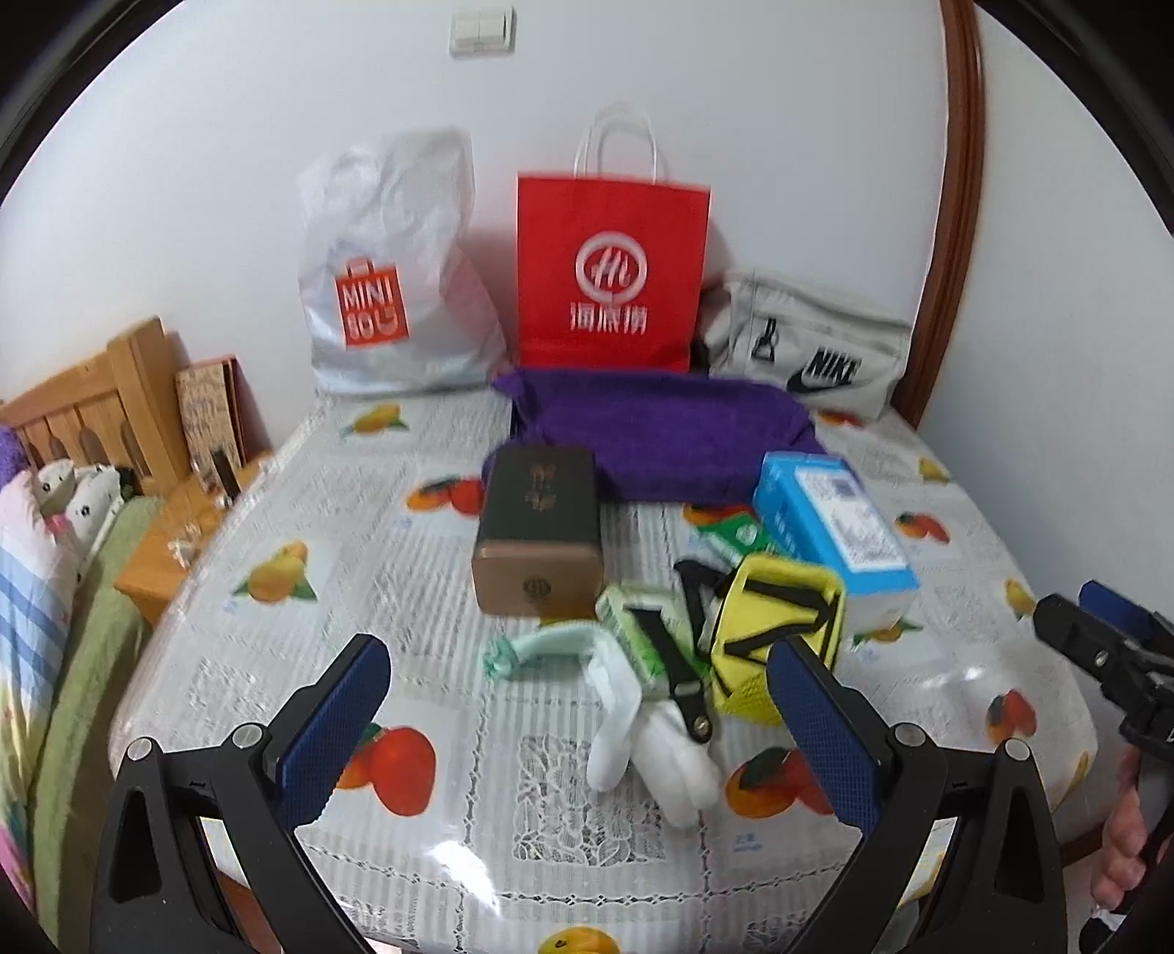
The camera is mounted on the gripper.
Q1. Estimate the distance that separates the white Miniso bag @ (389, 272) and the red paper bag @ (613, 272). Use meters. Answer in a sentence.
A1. Measured point to point, the white Miniso bag @ (389, 272) and the red paper bag @ (613, 272) are 0.261 m apart.

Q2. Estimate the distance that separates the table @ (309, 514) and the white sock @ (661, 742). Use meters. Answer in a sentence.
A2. Measured point to point, the table @ (309, 514) and the white sock @ (661, 742) are 0.345 m apart.

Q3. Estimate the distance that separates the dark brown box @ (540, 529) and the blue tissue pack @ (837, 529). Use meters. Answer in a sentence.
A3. Measured point to point, the dark brown box @ (540, 529) and the blue tissue pack @ (837, 529) are 0.221 m apart.

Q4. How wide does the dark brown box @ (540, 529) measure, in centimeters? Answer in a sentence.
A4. The dark brown box @ (540, 529) has a width of 7.7 cm.

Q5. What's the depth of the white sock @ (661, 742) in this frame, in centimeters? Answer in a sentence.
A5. Looking through the camera, the white sock @ (661, 742) is about 21.0 cm away.

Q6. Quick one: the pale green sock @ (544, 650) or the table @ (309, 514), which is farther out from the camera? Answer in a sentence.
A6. Looking at the table @ (309, 514) and the pale green sock @ (544, 650), the one further back is the table.

